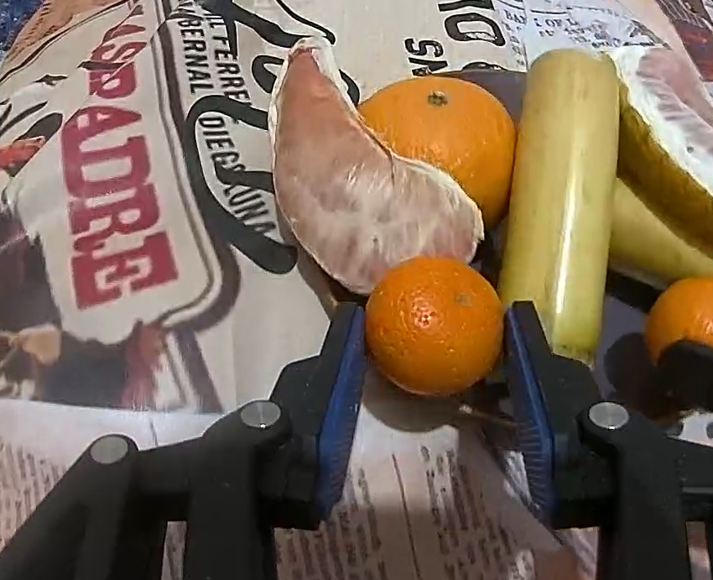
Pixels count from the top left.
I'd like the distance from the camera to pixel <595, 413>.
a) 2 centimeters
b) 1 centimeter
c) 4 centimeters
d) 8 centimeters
d
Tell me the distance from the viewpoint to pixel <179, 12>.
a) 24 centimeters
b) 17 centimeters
a
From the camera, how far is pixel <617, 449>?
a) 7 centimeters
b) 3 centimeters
a
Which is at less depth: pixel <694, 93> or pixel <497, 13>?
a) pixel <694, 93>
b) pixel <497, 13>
a
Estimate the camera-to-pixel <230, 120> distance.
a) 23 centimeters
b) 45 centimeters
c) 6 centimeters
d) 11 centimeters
a
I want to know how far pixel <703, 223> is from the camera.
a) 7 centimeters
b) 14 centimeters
b
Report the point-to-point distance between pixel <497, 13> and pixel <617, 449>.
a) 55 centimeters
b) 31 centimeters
b
